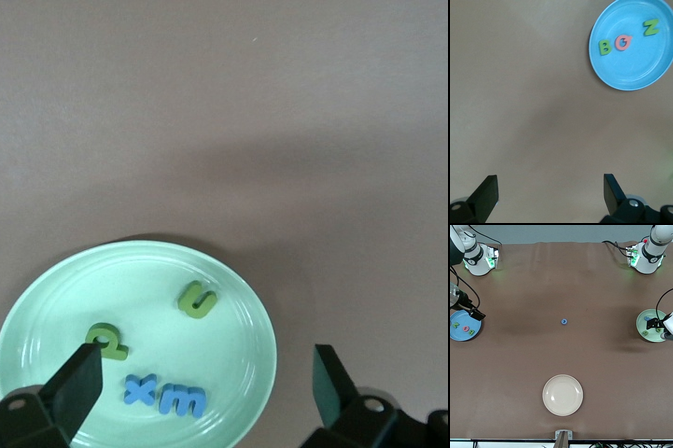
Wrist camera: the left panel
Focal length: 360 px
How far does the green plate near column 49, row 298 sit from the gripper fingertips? Roughly 15 centimetres.
